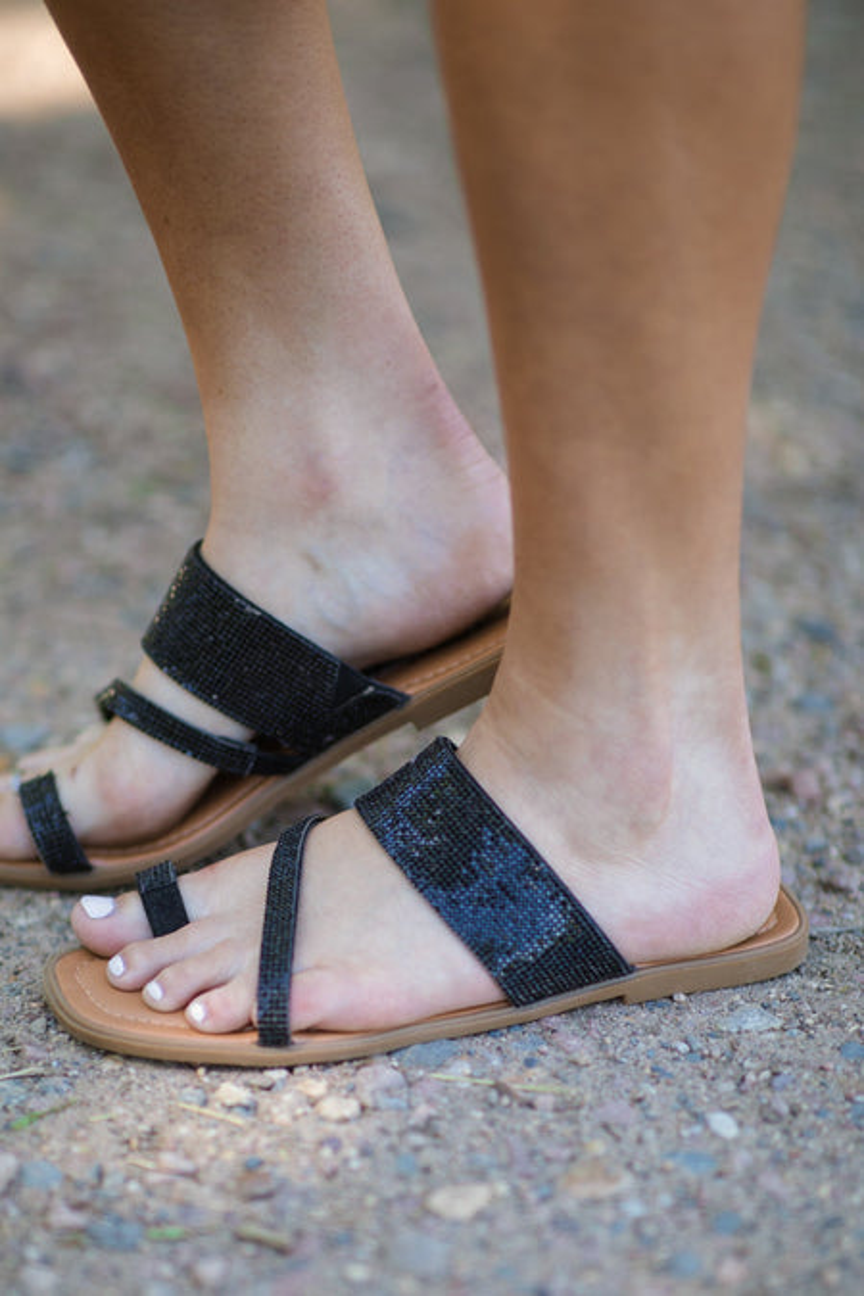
From the image, estimate how long the brown outsole @ (189,1045) really is. Give it in m.

0.248 m

The twig @ (504,1085) width (m)?

0.003 m

How big is the sandal @ (459,893) along its longest side (m)?

0.251 m

Is the sandal @ (459,893) more than 0.06 m in width?

yes

For a two-finger grasp, how wide is the black rhinestone strap @ (486,880) (m)?

0.038 m

Along its longest axis, how long is the twig @ (504,1085) (m)?

0.047 m

